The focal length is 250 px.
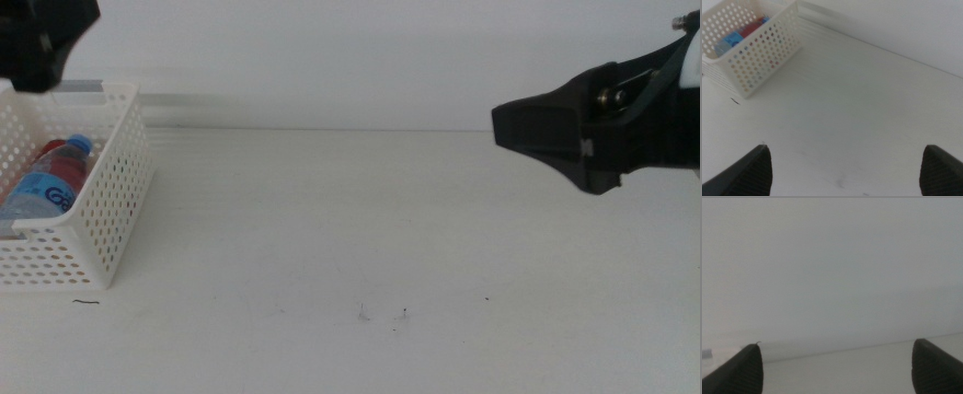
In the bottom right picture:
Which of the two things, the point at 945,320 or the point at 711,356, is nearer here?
the point at 711,356

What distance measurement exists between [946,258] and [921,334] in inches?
9.45

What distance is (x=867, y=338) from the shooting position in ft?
2.29

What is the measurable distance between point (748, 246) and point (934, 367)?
480mm

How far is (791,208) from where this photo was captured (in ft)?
1.60

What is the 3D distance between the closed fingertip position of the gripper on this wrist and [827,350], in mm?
584

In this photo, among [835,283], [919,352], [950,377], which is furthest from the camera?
[835,283]

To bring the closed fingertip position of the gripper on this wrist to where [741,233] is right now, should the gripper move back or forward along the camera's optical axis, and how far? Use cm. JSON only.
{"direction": "forward", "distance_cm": 37.3}

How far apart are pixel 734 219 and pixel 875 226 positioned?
0.955 feet

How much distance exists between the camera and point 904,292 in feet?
2.10

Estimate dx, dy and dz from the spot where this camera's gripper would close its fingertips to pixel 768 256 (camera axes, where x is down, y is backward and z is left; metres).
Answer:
(-0.113, -0.405, 0.139)

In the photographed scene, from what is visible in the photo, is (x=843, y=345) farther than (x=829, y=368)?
Yes

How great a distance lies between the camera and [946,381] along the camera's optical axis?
8.8 centimetres

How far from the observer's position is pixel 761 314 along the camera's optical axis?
23.02 inches

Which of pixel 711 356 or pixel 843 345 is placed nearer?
pixel 711 356

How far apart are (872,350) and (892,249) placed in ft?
0.91

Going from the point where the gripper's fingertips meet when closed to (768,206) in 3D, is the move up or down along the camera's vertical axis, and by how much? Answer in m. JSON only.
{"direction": "up", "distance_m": 0.202}

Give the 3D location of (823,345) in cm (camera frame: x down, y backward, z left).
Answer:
(13.7, -67.6, 2.6)

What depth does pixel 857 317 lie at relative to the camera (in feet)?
2.14

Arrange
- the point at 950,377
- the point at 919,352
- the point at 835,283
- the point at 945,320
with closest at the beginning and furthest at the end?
the point at 950,377 < the point at 919,352 < the point at 835,283 < the point at 945,320

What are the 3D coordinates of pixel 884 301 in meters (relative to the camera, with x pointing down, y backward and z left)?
(0.015, -0.642, -0.136)

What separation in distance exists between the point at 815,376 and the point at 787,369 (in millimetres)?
77

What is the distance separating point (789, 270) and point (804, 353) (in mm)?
251

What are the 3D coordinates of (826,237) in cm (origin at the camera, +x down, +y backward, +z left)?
(-12.5, -52.8, 1.3)

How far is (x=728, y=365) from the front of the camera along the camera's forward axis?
0.305 feet

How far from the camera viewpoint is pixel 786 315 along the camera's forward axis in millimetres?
601

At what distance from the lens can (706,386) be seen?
7.9cm
